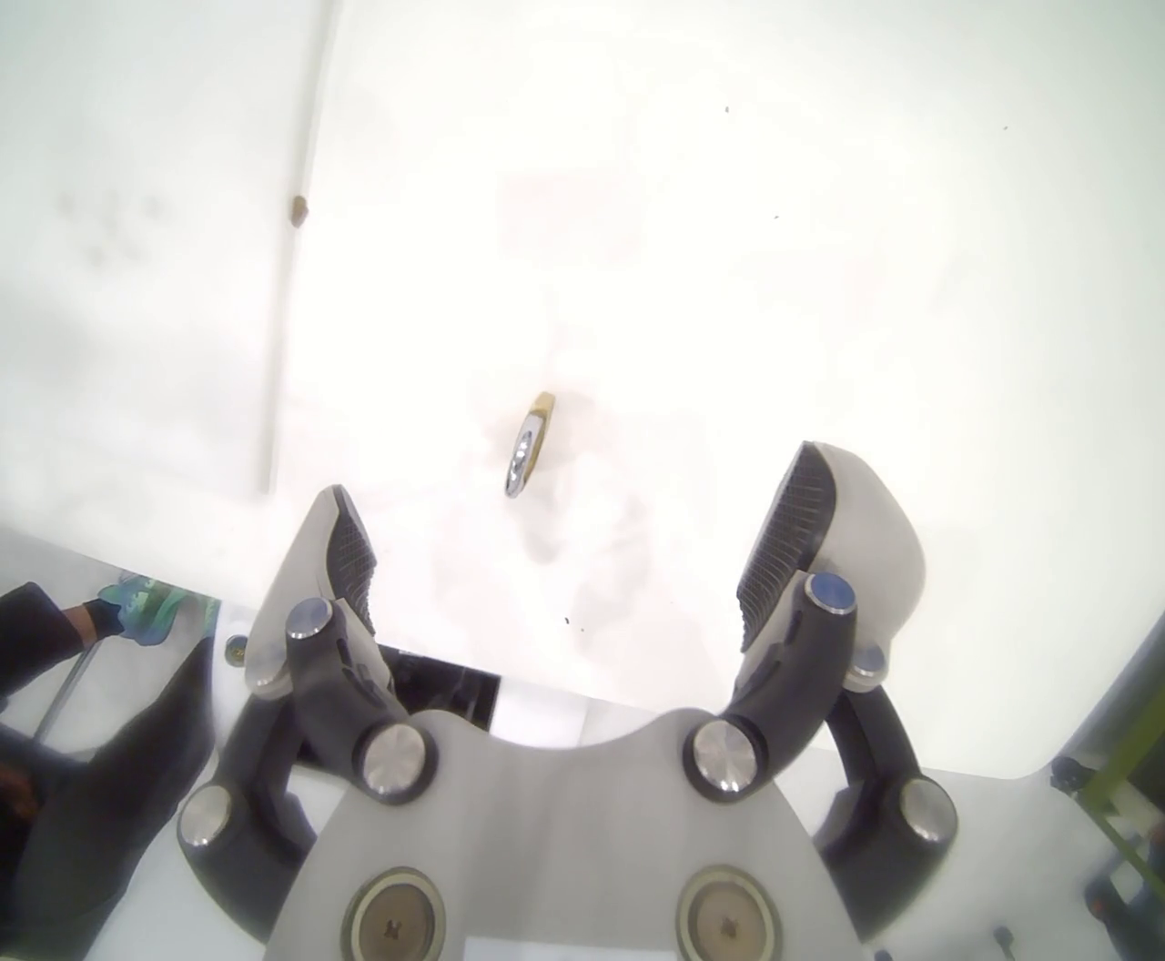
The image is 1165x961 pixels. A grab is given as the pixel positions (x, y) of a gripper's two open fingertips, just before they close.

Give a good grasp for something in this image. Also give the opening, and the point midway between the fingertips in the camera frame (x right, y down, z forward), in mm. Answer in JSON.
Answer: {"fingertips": [[501, 428], [560, 449]], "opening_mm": 32, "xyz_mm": [-21, -13, 227]}

